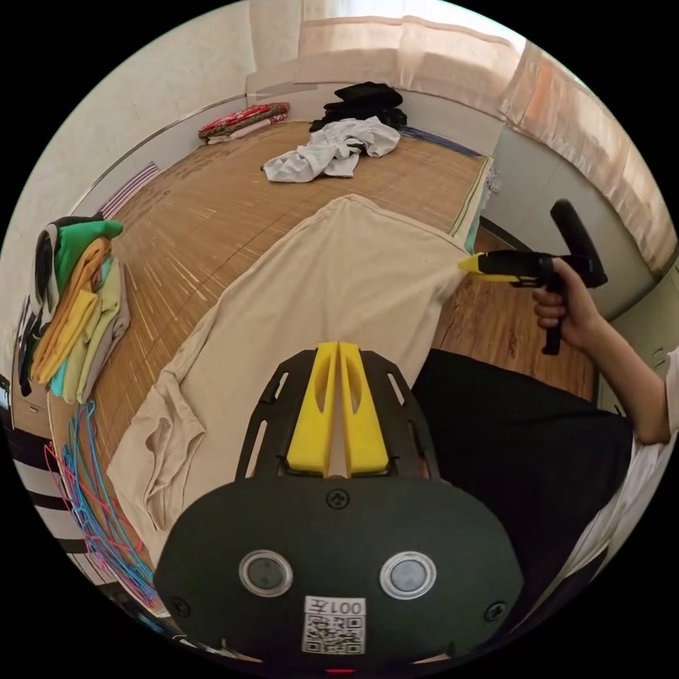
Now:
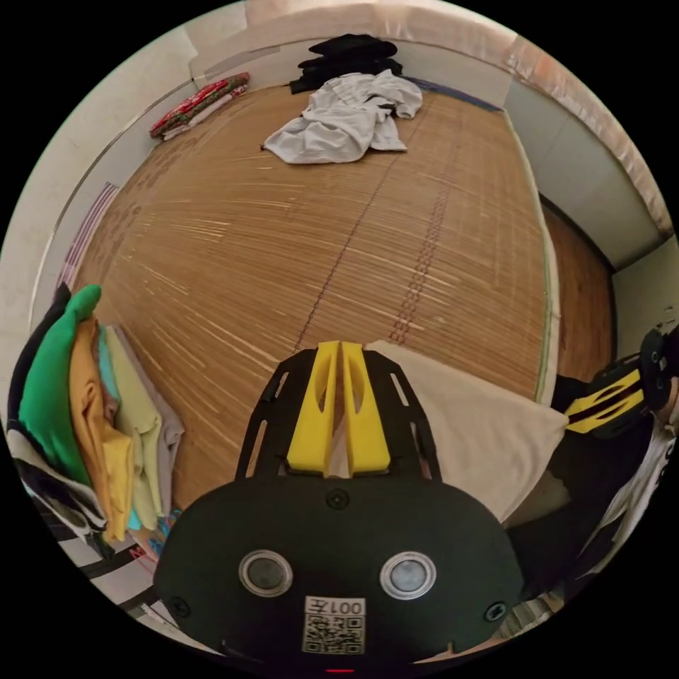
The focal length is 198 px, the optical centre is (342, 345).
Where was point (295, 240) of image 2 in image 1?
[244, 222]
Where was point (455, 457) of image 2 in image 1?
[276, 359]
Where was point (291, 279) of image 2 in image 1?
[230, 241]
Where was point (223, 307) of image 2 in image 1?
[188, 254]
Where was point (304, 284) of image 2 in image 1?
[234, 244]
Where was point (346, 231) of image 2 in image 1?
[274, 219]
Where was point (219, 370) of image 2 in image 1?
[167, 288]
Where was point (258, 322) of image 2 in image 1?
[201, 262]
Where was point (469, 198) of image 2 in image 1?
[380, 204]
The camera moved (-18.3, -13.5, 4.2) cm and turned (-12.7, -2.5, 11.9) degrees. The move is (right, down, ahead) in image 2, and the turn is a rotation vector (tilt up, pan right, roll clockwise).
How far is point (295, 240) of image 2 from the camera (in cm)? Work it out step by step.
In image 1: (244, 222)
Lens distortion: too large to triangulate
Depth by eye ~ 24.9 cm
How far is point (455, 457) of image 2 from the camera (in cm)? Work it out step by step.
In image 1: (276, 359)
Lens distortion: too large to triangulate
Depth by eye ~ 17.0 cm
